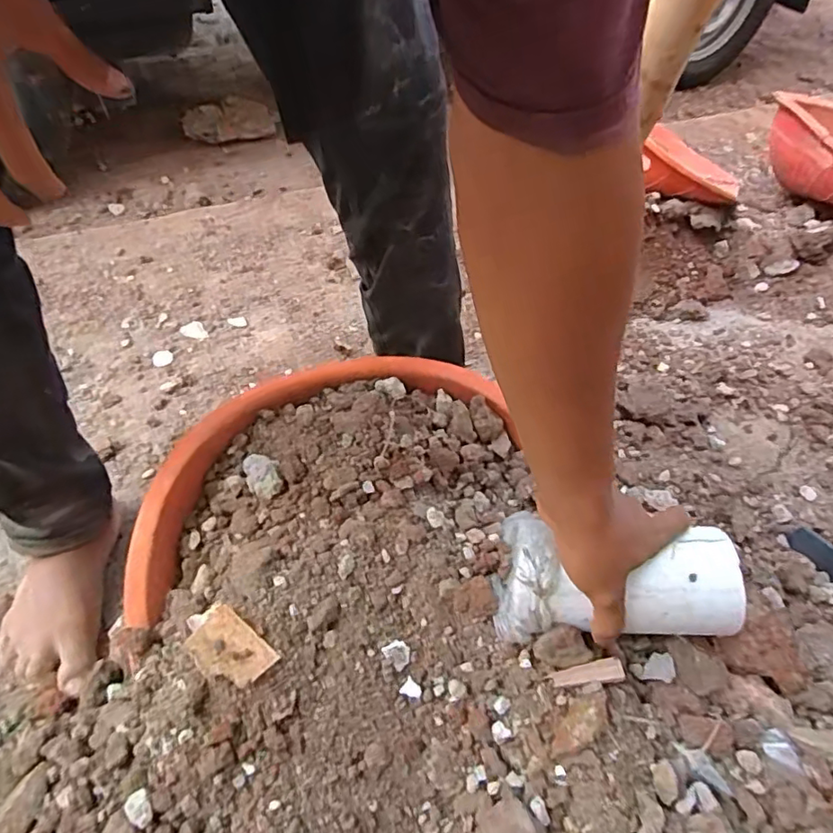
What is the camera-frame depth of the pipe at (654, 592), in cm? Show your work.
Edge pixels: (493, 581), (743, 581)
True size across the view: about 20.2 cm
Apparent size = 743 - 493 = 250 px
Focal length: about 570 px
Depth = focal length * true size / apparent size = 570 * 20.2 / 250 = 46.1 cm
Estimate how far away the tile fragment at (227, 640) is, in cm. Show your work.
Edge pixels: (201, 615), (262, 676)
True size across the view: about 6.4 cm
Apparent size = sqrt((262 - 201)^2 + (676 - 615)^2) = 86 px
Depth = focal length * true size / apparent size = 570 * 6.4 / 86 = 42.4 cm
